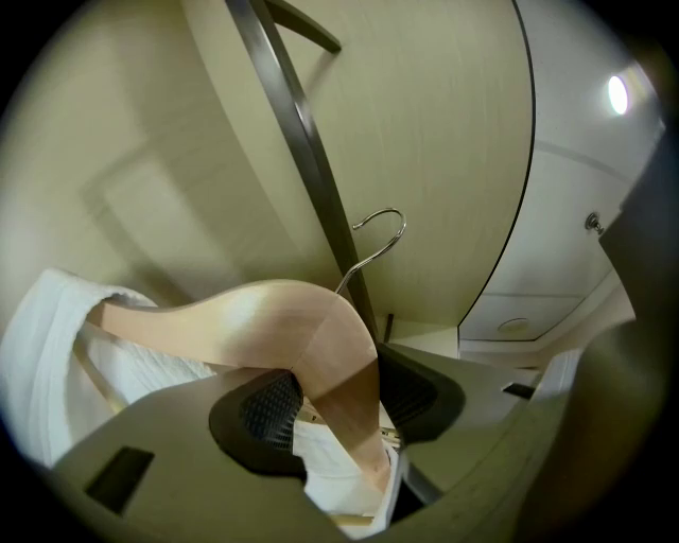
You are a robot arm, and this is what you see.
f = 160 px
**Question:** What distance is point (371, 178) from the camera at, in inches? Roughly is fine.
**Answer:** Roughly 11 in.

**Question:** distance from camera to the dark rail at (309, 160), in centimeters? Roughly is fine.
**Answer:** I'd estimate 10 cm.

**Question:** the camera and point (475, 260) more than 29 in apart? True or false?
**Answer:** False.

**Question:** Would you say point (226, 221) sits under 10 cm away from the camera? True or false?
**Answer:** False.

